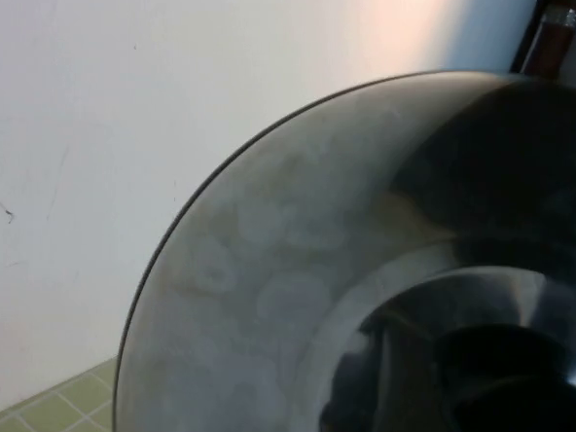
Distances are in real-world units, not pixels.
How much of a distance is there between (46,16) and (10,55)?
3.7cm

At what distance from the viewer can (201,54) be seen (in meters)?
0.545

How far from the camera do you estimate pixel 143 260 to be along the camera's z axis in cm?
61.5

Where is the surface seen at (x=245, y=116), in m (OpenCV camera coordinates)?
(-0.047, -0.110, 0.646)

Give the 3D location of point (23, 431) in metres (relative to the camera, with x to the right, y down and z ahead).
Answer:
(-0.240, 0.197, 0.537)

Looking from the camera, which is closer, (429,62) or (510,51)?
(429,62)

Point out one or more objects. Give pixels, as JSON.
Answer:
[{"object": "lid", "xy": [271, 301]}]

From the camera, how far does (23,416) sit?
0.544 metres

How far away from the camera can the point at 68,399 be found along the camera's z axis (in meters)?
0.594

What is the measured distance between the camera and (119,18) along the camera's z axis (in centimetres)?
44.9

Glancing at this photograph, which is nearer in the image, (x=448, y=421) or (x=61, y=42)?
(x=448, y=421)

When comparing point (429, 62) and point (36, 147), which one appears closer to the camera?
point (36, 147)

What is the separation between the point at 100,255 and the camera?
0.556m

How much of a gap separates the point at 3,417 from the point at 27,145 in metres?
0.262

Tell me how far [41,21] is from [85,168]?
13.0 cm

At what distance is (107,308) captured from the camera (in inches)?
23.70

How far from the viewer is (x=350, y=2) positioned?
2.400 ft

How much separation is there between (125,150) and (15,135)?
0.113 meters
